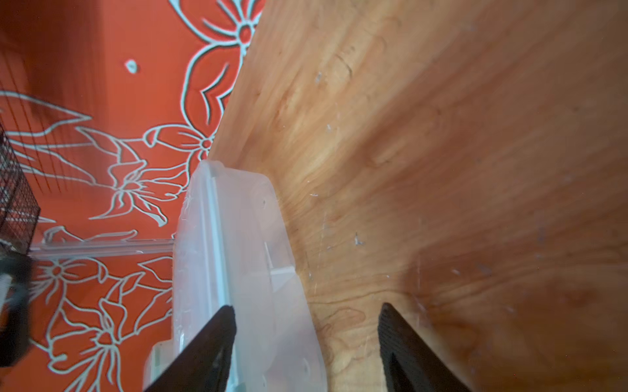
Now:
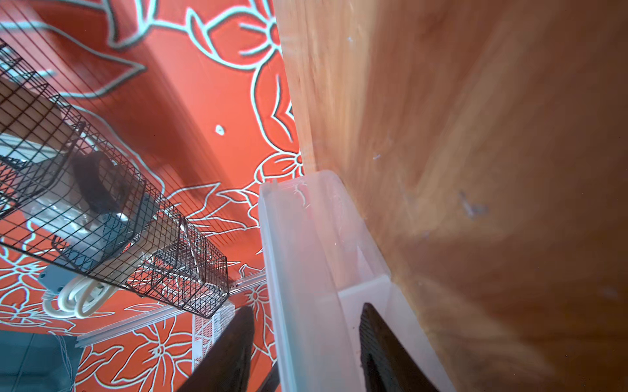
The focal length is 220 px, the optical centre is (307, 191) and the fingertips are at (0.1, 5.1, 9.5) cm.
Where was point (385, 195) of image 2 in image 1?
[308, 218]
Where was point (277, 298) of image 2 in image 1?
[219, 264]
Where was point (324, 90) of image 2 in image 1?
[286, 127]
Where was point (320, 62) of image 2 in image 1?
[294, 110]
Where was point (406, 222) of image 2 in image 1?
[317, 237]
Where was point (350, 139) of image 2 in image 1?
[296, 173]
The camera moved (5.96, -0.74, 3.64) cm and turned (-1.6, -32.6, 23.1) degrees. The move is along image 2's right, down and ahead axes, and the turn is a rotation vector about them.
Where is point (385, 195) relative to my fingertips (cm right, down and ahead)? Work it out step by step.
In image 1: (308, 218)
Lens distortion: small
With the camera's turn undone = (308, 218) rotated by (1.6, 32.6, -23.1) degrees = (457, 185)
Parallax in x = 457 − 385 = 72 px
Pixels from centre = 457 − 307 = 150 px
Depth = (focal length × move right − pixels from centre × move ahead) ÷ parallax = (220 × 5.96 − 150 × 3.64) ÷ 72 = (1311.2 − 546) ÷ 72 = 765.2 ÷ 72 = 10.6 cm
Right of the camera = (x − centre x) × depth ÷ focal length = (385 − 307) × 10.6 ÷ 220 = 3.8 cm
Down from the camera = (y − centre y) × depth ÷ focal length = (195 − 191) × 10.6 ÷ 220 = 0.2 cm
From the fingertips = (right, down, depth) − fingertips = (3.8, 0.2, 10.6) − (0.1, 5.1, 9.5) = (3.7, -4.9, 1.1) cm
Between the fingers? no
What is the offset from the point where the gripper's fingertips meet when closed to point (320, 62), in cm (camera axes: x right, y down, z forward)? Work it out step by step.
In image 1: (294, 110)
Lens distortion: small
With the camera's turn undone = (294, 110) rotated by (1.6, 32.6, -23.1) degrees = (388, 81)
Parallax in x = 388 − 320 = 68 px
Pixels from centre = 388 − 307 = 81 px
Depth = (focal length × move right − pixels from centre × move ahead) ÷ parallax = (220 × 5.96 − 81 × 3.64) ÷ 68 = (1311.2 − 294.84) ÷ 68 = 1016.36 ÷ 68 = 14.9 cm
Right of the camera ≈ 0.9 cm
Down from the camera ≈ -8.1 cm
From the fingertips = (right, down, depth) − fingertips = (0.9, -8.1, 14.9) − (0.1, 5.1, 9.5) = (0.8, -13.2, 5.4) cm
Between the fingers? no
